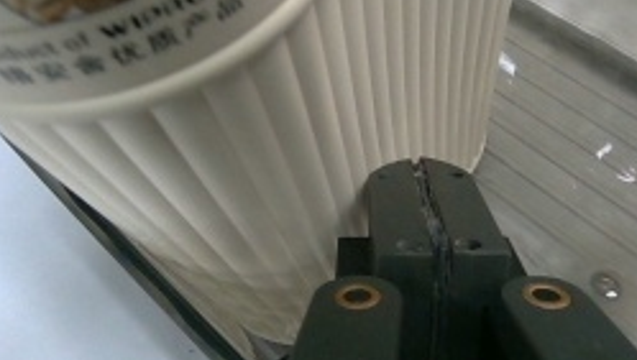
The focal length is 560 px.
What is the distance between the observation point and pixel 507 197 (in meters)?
0.164

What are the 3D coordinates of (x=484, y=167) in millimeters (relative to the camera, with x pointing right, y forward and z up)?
(52, 169, 4)

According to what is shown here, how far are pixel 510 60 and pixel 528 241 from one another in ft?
0.216

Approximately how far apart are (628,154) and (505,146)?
3.7 cm

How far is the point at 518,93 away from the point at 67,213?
0.151 metres

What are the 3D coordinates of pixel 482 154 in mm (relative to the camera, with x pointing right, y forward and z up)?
(51, 169, 8)

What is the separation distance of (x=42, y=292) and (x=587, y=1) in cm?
19.5

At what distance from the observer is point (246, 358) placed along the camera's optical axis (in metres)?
0.150

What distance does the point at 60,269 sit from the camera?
176 millimetres

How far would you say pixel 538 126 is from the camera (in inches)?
6.78

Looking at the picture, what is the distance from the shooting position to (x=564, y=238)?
0.155m

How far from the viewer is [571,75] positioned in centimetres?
17.8

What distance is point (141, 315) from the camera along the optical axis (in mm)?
165

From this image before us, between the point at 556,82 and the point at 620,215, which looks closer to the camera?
the point at 620,215

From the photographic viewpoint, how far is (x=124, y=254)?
0.573 feet
